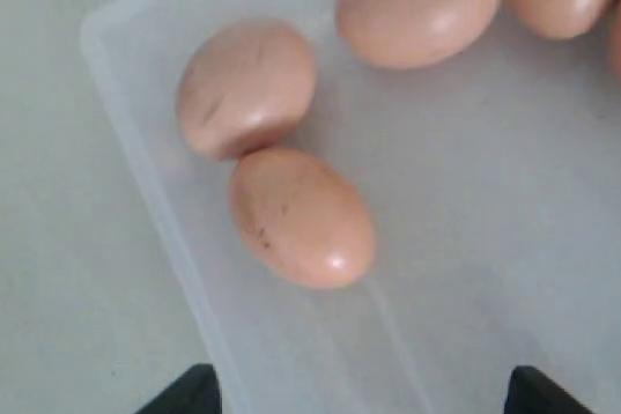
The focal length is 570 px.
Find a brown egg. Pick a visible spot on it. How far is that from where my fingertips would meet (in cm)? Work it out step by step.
Where the fingertips would meet: pixel (365, 405), depth: about 12.0 cm
Brown egg: pixel (248, 86), depth: about 19.2 cm
Ahead = object depth - fingertip depth = 19.2 - 12.0 = 7.2 cm
Right of the fingertips: about -4.0 cm
Down from the fingertips: about -8.8 cm
Straight-line distance = sqrt(ahead^2 + right^2 + down^2) = sqrt(7.2^2 + (-4.0)^2 + (-8.8)^2) = 12.1 cm
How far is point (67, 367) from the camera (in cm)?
24.5
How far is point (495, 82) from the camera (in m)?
0.225
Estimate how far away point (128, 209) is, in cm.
24.6
